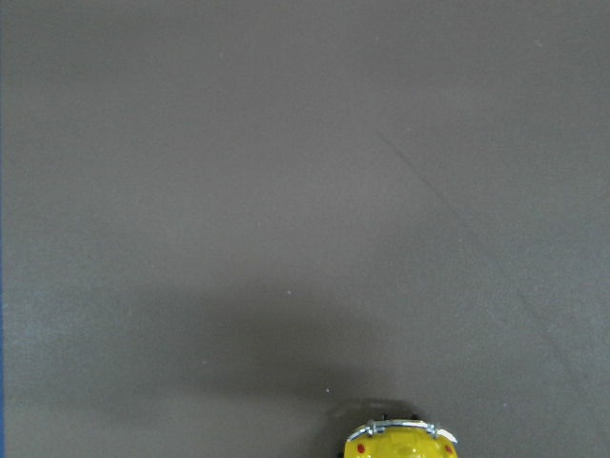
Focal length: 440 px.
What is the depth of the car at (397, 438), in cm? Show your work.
True size ≈ 4.5 cm
Opposite edges: (347, 438), (455, 438)
Apparent size = 455 - 347 = 108 px
Distance from the camera = focal length · true size / apparent size = 440 · 4.5 / 108 = 18.3 cm
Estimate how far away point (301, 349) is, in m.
0.18
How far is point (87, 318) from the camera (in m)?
0.18
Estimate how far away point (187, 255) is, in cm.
17.7
